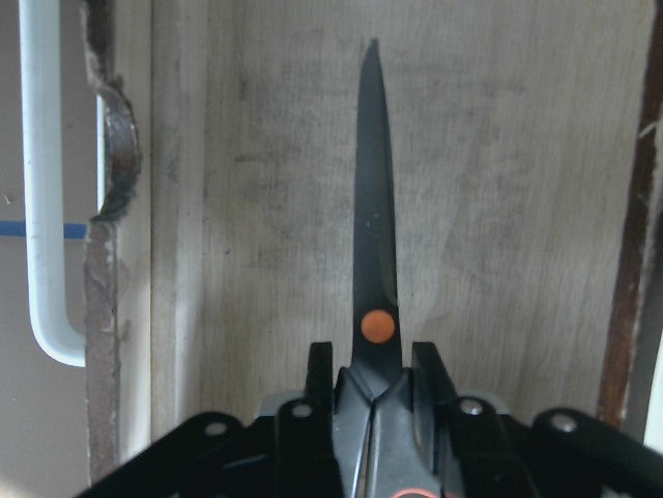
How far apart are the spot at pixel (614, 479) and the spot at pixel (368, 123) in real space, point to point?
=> 102 mm
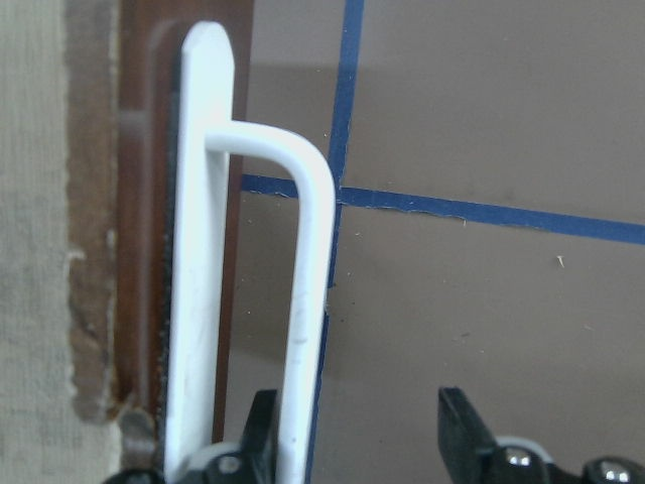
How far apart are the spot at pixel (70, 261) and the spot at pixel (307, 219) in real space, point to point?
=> 93 mm
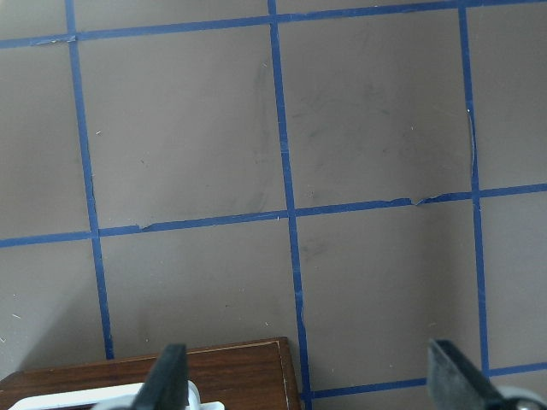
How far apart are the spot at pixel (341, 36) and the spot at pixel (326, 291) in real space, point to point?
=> 314 mm
